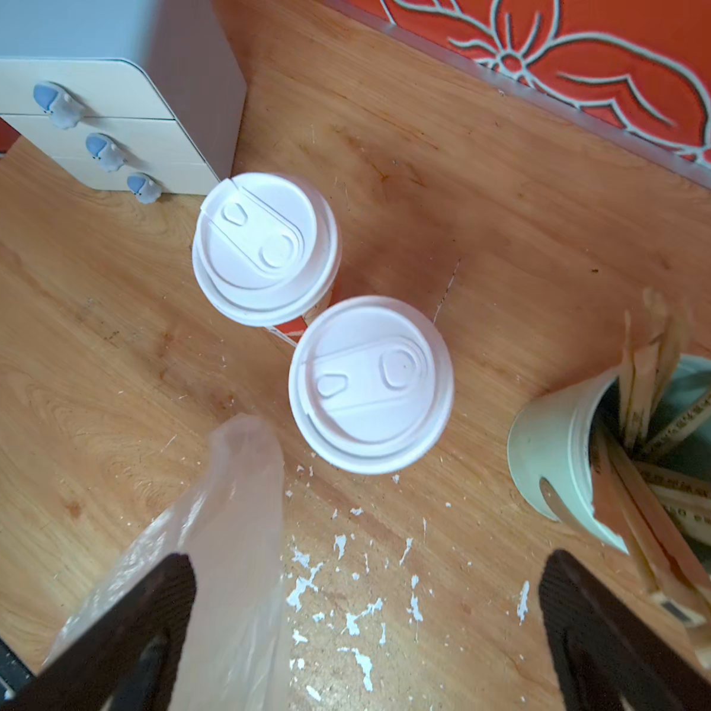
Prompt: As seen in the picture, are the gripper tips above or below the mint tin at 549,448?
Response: below

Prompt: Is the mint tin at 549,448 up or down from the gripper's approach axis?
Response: down

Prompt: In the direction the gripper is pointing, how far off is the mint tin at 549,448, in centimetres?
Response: 14.2

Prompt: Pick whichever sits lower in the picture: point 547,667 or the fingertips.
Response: point 547,667

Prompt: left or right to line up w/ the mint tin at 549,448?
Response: right

